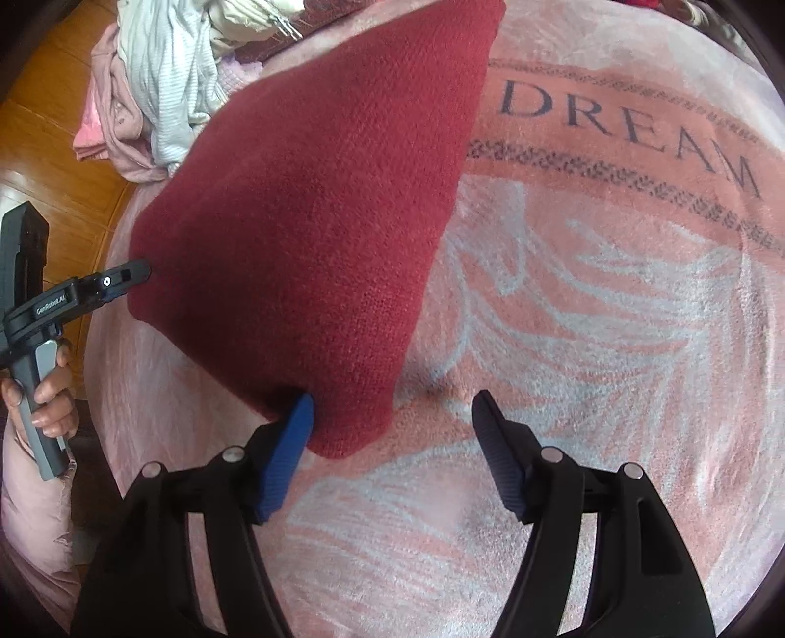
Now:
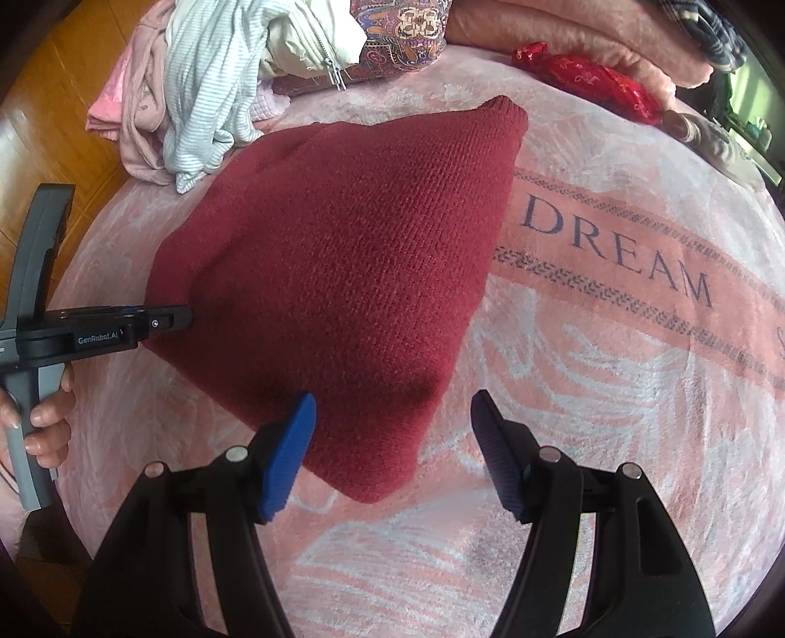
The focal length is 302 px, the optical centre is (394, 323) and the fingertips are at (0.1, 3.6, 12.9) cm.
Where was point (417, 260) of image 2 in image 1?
[354, 183]
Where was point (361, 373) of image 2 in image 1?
[303, 327]
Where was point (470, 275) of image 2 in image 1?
[430, 189]
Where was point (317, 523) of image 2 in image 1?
[302, 479]
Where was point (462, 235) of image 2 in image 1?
[417, 143]
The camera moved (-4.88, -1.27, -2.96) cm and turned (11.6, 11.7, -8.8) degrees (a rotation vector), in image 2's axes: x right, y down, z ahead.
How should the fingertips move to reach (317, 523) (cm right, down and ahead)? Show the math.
Match in image 1: (302, 479)
Lens distortion: large, but it has little effect on this depth
With the camera's turn undone = (302, 479) rotated by (-11.6, -11.7, 8.8) degrees = (173, 564)
Shift in x = 173 − 317 = -144 px
Pixels from centre = 173 − 394 = -221 px
Depth = (focal length × move right − pixels from centre × move ahead) ÷ shift = (302 × (-4.88) − (-221) × (-2.96)) ÷ (-144) = (-1473.76 − 654.16) ÷ (-144) = -2127.92 ÷ (-144) = 14.8 cm
Right of the camera ≈ -4.6 cm
Down from the camera ≈ 12.1 cm
From the fingertips = (right, down, depth) − fingertips = (-4.6, 12.1, 14.8) − (0.1, 3.6, 12.9) = (-4.7, 8.5, 1.9) cm
Is that point where the fingertips would close? no
